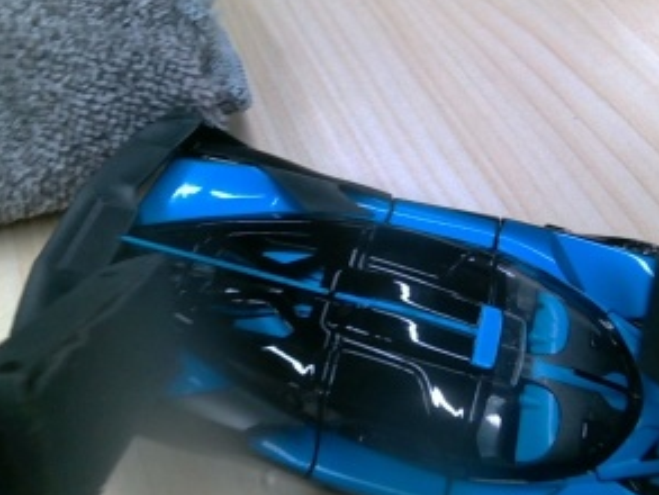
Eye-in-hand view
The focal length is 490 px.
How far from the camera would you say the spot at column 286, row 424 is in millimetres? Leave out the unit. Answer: 91
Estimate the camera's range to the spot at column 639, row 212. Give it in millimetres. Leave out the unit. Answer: 130
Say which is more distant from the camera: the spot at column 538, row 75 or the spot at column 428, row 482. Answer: spot at column 538, row 75
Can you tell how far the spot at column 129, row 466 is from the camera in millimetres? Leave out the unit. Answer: 114
